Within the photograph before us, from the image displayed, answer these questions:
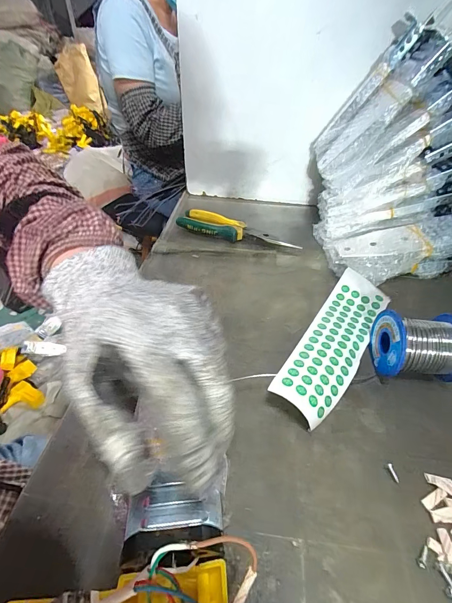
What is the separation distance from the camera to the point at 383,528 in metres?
0.214

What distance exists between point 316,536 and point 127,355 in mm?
186

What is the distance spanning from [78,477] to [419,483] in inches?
10.18

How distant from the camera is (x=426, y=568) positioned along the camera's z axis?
197 mm

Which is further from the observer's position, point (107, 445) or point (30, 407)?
point (30, 407)

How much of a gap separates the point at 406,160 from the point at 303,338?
0.906 feet

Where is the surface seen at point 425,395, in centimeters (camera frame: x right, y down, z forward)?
(18.8, 8.9, 29.1)

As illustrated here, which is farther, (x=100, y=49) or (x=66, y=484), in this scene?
(x=100, y=49)

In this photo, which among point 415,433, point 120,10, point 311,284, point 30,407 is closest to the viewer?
point 415,433

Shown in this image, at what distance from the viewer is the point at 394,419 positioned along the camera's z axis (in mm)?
274

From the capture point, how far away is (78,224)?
23.2 cm

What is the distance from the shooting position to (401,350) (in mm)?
278

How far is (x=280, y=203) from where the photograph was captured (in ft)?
1.908

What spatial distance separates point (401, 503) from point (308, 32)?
0.530 metres

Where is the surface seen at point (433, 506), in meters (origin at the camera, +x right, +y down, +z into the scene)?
(0.150, 0.148, 0.223)

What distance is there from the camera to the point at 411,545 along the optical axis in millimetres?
207

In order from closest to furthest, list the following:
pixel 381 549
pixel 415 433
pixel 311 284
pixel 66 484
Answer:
pixel 381 549, pixel 66 484, pixel 415 433, pixel 311 284

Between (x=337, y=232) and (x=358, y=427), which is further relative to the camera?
(x=337, y=232)

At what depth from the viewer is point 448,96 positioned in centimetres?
35.0

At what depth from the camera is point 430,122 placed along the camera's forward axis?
36.7 cm

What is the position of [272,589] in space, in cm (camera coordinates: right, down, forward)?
(2.9, 17.8, 19.1)

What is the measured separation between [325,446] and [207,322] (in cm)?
16.3

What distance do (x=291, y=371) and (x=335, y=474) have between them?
3.33 inches
